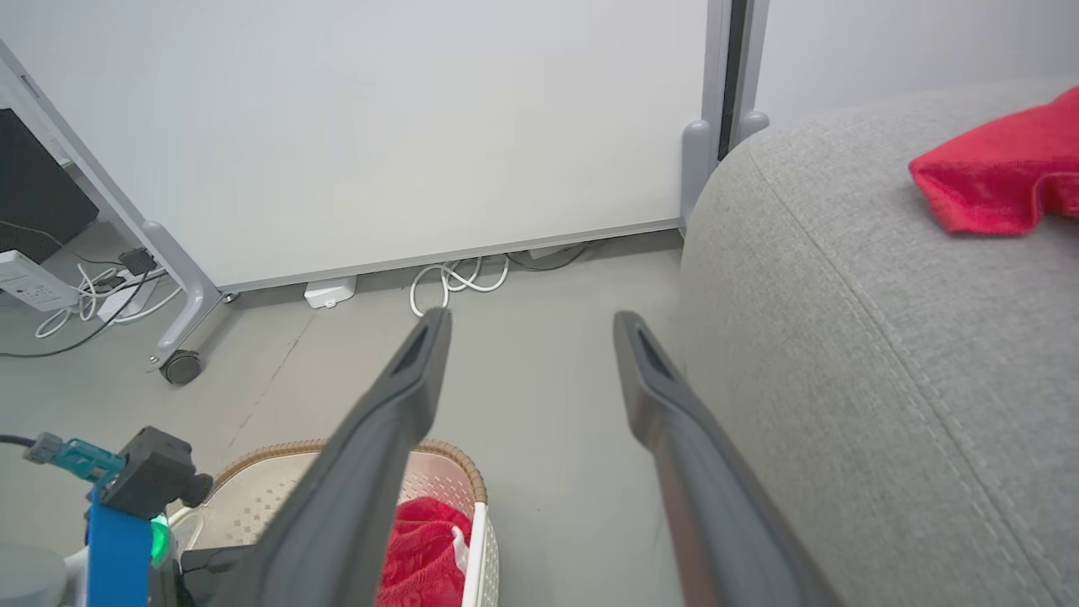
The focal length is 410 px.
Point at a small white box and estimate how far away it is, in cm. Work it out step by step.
Pixel: (327, 292)
Edge pixels: (305, 297), (354, 289)
Size in the image = √((354 - 305)² + (297 - 289)²) = 50 px
Real size ≈ 9.7 cm
Distance from the camera = focal length · real size / size in the image = 410 · 9.7 / 50 = 79.5 cm
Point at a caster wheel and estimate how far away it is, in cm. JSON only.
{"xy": [181, 367], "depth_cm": 72.0}
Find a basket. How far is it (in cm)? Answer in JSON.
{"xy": [226, 521], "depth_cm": 38.9}
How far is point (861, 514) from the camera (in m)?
0.152
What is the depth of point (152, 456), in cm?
23.0
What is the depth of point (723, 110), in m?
0.588
